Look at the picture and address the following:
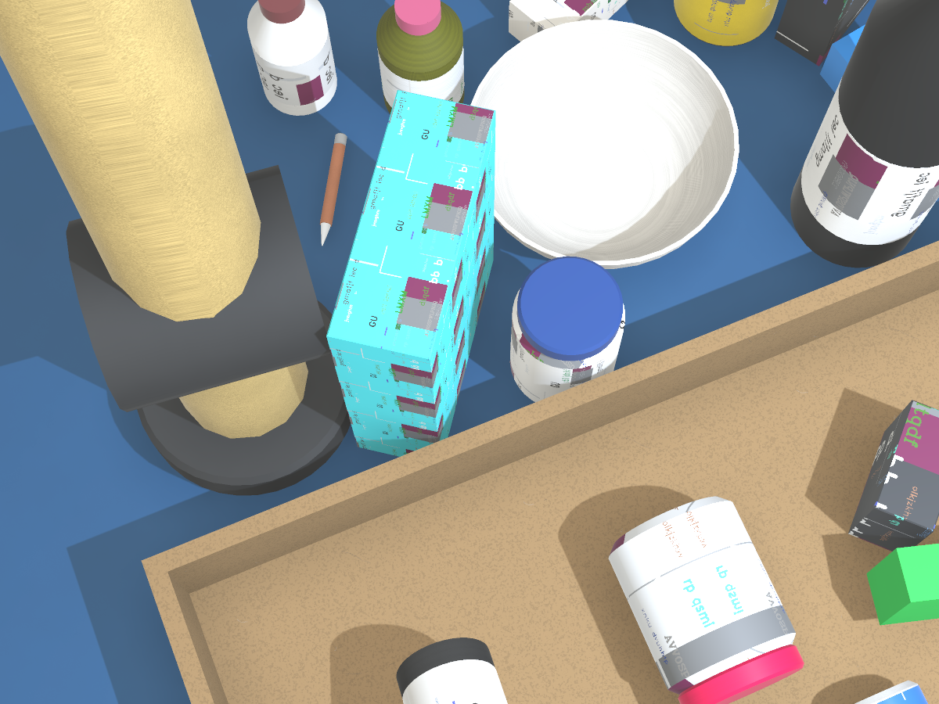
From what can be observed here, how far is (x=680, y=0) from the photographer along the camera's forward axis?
110.6 cm

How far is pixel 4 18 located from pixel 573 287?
42.7 cm

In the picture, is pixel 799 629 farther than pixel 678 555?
Yes

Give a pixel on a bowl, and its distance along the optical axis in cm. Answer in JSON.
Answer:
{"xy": [607, 142], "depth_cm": 109.2}

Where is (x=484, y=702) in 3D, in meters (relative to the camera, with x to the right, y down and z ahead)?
(0.009, 0.198, 0.875)

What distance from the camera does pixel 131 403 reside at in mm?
834

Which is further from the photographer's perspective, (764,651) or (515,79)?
(515,79)

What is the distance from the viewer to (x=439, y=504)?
1008 millimetres

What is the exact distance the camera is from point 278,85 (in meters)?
1.069

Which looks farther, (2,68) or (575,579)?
(2,68)

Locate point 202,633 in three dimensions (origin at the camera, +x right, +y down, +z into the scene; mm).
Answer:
(-169, 178, 975)

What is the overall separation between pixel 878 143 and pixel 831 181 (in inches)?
3.04

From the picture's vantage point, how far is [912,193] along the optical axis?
951 mm

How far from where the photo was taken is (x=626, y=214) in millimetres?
1074

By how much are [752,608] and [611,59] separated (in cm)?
40.1

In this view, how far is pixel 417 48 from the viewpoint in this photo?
101.4cm

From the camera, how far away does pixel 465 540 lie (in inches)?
39.35

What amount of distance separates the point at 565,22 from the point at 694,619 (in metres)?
0.431
